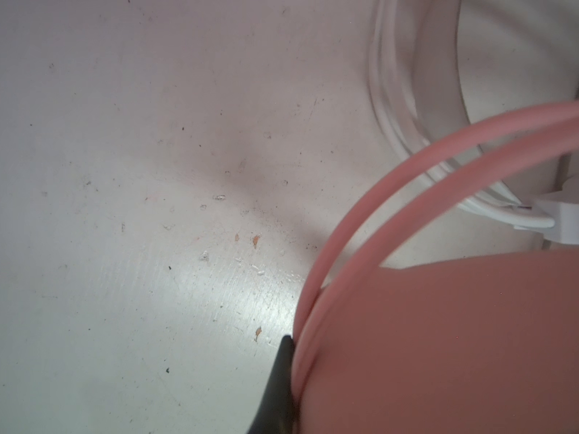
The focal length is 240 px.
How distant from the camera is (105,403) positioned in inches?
7.19

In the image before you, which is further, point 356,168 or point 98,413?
point 98,413

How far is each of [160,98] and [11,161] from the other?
97 mm

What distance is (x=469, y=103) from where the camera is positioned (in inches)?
5.90

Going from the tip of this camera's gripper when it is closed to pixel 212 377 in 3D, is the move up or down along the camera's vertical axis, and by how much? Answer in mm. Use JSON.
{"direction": "down", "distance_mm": 60}

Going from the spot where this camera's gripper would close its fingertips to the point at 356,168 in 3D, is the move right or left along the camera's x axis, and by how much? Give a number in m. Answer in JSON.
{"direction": "right", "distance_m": 0.041}

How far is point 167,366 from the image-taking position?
0.178 meters

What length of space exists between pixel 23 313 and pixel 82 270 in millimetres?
50

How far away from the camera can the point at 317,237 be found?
16.3 cm

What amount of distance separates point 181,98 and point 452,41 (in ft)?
0.547

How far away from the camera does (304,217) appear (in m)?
0.161

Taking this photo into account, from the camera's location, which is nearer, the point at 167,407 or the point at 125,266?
the point at 125,266

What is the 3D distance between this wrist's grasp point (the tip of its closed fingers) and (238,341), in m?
0.096

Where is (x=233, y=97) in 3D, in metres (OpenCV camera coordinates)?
(-0.033, -0.067, 0.147)

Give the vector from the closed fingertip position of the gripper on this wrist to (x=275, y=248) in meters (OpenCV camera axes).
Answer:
(-0.012, -0.030, 0.069)

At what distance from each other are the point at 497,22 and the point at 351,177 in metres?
0.123

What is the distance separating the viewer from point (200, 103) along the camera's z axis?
0.147 metres

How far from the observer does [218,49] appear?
14.2 cm

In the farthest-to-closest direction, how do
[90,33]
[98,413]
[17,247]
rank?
1. [98,413]
2. [17,247]
3. [90,33]

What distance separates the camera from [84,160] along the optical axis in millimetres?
152

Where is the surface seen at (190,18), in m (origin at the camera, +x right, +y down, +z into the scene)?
(-0.056, -0.106, 0.139)

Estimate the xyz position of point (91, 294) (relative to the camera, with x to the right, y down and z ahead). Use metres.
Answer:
(-0.132, 0.049, 0.167)

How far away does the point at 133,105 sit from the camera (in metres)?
0.147

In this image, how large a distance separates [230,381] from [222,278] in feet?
0.247

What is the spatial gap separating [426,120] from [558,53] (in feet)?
0.299

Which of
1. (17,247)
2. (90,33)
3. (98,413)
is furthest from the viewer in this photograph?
(98,413)

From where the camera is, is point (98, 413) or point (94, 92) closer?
point (94, 92)
